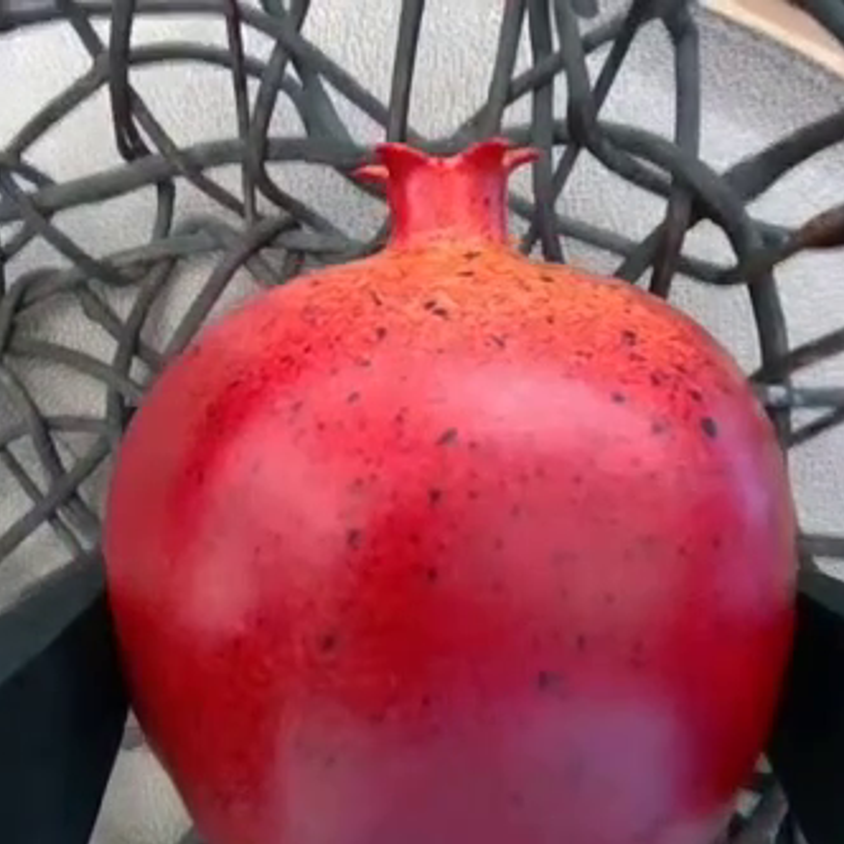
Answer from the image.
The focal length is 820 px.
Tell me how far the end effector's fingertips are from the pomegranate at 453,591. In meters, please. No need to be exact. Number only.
0.04
